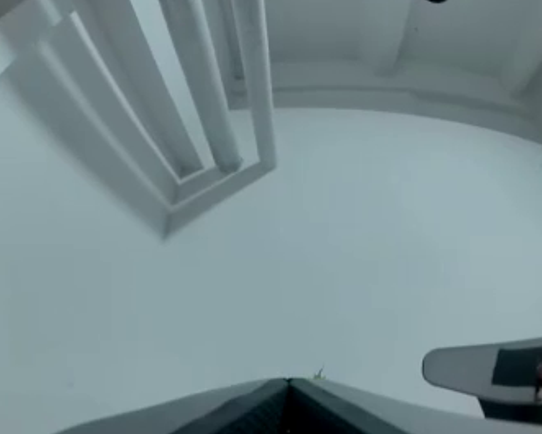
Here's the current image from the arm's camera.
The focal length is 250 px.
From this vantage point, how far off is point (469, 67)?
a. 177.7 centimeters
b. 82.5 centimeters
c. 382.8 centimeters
a
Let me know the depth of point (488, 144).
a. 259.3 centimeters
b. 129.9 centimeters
b
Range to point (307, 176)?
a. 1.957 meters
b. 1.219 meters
b
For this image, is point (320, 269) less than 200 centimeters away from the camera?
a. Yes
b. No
a
